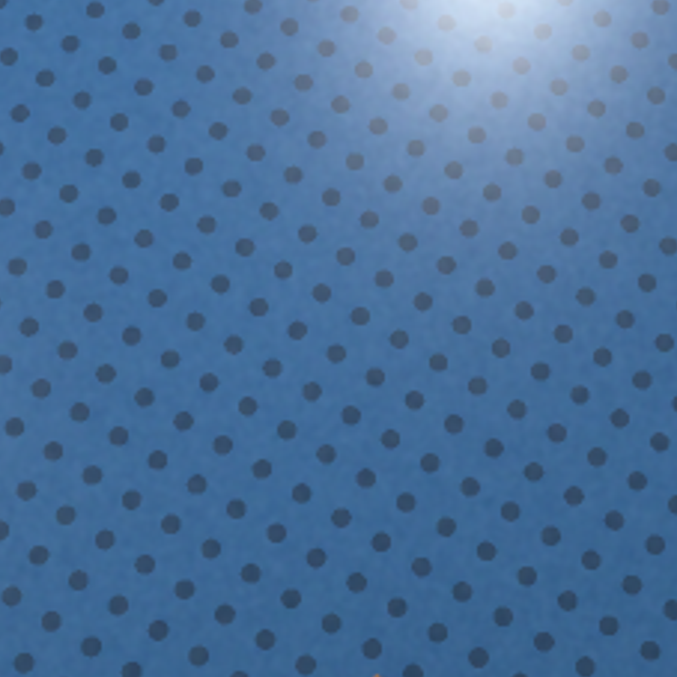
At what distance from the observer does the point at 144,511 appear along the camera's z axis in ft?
0.938

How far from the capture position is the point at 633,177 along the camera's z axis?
1.010ft

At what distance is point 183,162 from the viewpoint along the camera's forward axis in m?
0.314

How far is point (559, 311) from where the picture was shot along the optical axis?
0.297 m

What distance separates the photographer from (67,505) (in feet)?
0.942
